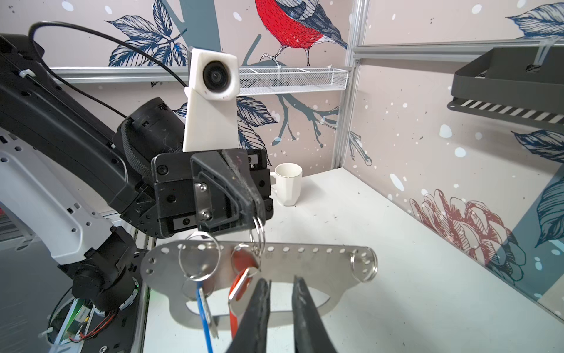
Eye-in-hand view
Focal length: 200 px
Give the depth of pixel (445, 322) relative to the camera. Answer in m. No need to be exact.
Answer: ~0.36 meters
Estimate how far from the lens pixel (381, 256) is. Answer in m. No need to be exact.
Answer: ~0.48 meters
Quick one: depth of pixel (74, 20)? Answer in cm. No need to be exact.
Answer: ~43 centimeters
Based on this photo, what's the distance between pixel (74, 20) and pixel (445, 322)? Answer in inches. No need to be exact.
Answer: ~37 inches
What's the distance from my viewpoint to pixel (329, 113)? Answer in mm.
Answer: ~802 millimeters
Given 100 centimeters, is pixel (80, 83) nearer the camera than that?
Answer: yep
